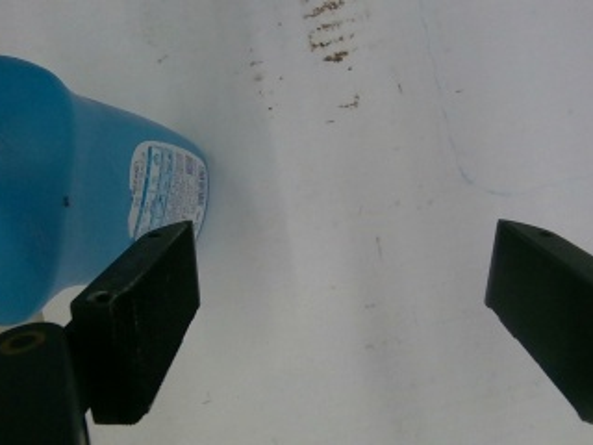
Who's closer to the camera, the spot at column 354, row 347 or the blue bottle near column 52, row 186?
blue bottle near column 52, row 186
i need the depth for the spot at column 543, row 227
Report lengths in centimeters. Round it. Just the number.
26
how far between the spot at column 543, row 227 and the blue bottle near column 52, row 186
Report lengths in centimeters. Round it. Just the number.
28
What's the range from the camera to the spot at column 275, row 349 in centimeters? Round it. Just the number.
27
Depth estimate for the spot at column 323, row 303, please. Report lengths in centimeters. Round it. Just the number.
27
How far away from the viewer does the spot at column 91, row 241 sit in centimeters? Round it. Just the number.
14
